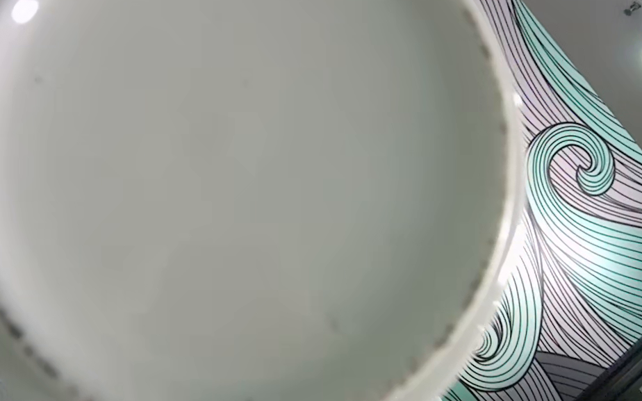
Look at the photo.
Range to pixel (501, 349) (mm)? Digits only. 805
How far does the camera sit from pixel (569, 358) (mm)? Digits only. 825
Give the depth of pixel (561, 190) relative to the camera. (Unit: mm) Digits only. 824
Depth of pixel (636, 353) from the viewer (mm)? Digits only. 832
Need depth of pixel (591, 136) from the camera. (Unit: mm) Digits only. 834
How far is pixel (599, 383) from where the picture was taken (mm)? Digits only. 827
Depth estimate for pixel (591, 386), please. (Unit: mm) Digits only. 830
